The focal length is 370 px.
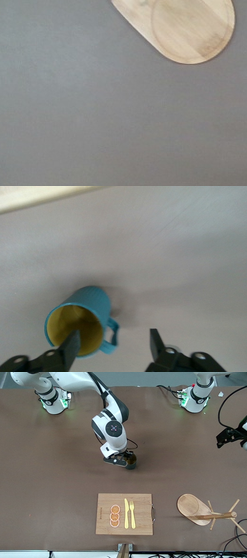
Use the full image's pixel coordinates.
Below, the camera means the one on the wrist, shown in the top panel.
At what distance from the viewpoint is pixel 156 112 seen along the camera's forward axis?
59.7 cm

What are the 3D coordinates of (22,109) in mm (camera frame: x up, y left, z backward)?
(-28, 161, -628)

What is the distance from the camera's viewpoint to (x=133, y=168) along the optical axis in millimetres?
604

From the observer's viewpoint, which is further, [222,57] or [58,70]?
[58,70]

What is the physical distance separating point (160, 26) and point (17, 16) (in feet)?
0.747

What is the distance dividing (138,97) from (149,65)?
0.054m

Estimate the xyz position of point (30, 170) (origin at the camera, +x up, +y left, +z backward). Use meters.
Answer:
(-0.129, 0.152, -0.629)

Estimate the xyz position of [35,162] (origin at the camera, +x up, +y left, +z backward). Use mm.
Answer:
(-116, 142, -627)

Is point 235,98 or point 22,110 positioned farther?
point 22,110

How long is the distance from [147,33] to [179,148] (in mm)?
189

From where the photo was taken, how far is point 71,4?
612 mm

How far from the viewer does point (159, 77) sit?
1.951 ft

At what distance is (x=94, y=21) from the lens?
1.993 feet

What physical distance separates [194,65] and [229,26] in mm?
80

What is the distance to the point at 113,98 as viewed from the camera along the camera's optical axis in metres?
0.606

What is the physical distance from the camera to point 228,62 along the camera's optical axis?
0.578 metres

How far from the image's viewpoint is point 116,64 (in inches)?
23.78

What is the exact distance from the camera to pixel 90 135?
2.011 ft

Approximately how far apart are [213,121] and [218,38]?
131mm

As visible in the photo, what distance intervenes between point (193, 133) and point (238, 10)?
207 millimetres

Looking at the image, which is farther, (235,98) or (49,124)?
(49,124)
